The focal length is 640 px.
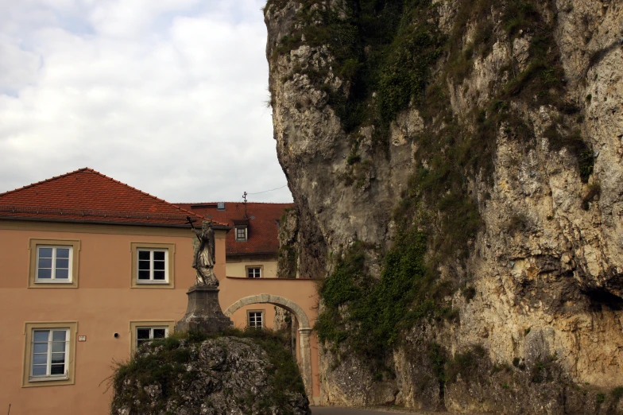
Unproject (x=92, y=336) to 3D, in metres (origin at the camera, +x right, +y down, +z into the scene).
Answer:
(-6.81, 4.02, 19.94)

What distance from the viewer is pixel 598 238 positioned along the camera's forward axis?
14914 mm

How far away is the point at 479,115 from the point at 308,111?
875cm

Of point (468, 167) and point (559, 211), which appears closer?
point (559, 211)

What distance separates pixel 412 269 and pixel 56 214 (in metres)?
11.8

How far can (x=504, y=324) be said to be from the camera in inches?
688

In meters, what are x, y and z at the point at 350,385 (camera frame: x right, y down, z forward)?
(1.41, 6.40, 22.98)

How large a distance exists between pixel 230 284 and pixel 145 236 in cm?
385

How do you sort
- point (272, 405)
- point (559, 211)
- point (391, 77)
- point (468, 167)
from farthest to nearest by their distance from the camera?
point (391, 77) → point (468, 167) → point (559, 211) → point (272, 405)

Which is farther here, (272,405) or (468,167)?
(468,167)

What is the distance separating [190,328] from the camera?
1495cm

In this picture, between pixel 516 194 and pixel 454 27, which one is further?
pixel 454 27

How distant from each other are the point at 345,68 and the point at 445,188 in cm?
786

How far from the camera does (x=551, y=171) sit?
54.1ft

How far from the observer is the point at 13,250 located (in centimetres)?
1953

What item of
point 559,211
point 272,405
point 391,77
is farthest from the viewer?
point 391,77

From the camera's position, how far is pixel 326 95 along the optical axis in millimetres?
26250

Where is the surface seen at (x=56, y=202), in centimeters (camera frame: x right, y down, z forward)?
(-831, -17, 2084)

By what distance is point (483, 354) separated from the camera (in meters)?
18.0

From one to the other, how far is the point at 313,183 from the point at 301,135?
2034mm

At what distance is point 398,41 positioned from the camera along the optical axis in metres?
25.7

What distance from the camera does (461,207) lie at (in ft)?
65.9

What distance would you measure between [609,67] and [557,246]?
449 cm
